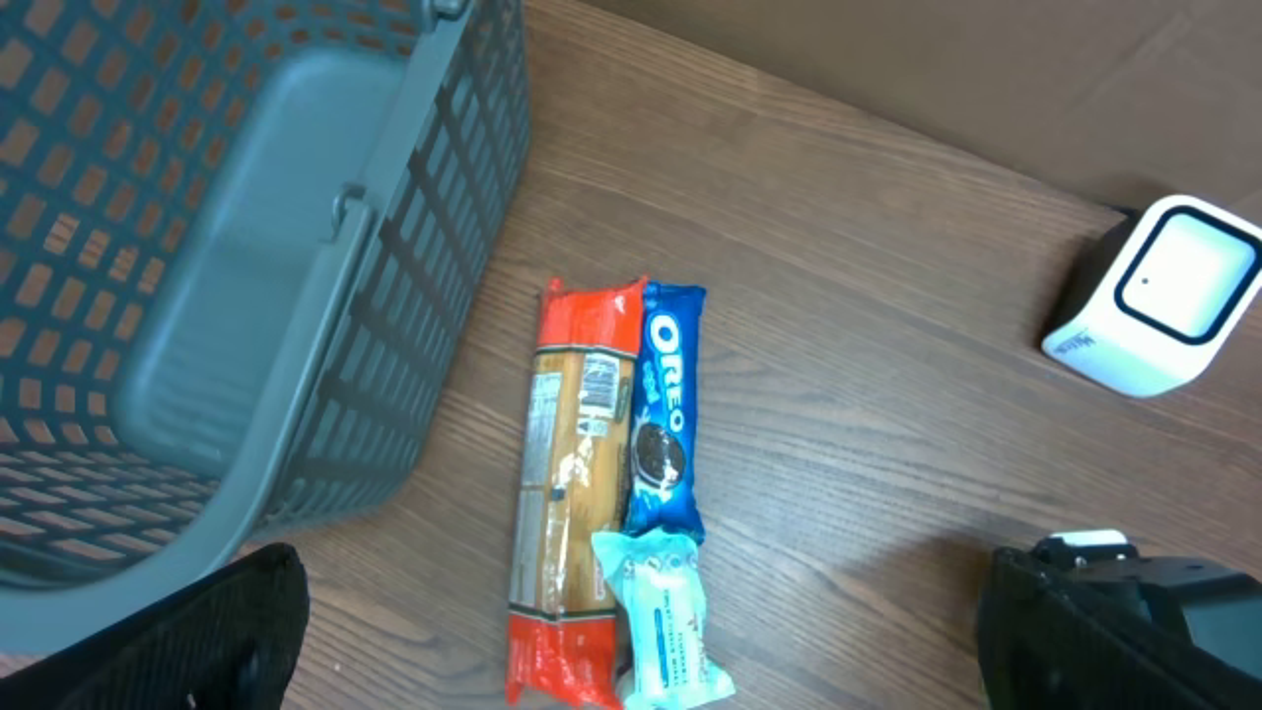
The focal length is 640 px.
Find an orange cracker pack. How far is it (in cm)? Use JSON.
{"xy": [572, 501], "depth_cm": 43.0}
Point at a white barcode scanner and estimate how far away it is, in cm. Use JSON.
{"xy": [1164, 283], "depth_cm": 44.8}
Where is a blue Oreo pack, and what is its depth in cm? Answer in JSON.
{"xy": [663, 401], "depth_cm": 46.4}
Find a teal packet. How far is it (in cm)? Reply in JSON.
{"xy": [673, 681], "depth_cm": 41.0}
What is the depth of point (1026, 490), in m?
0.48
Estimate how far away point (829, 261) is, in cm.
53.0
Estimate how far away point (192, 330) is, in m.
0.50
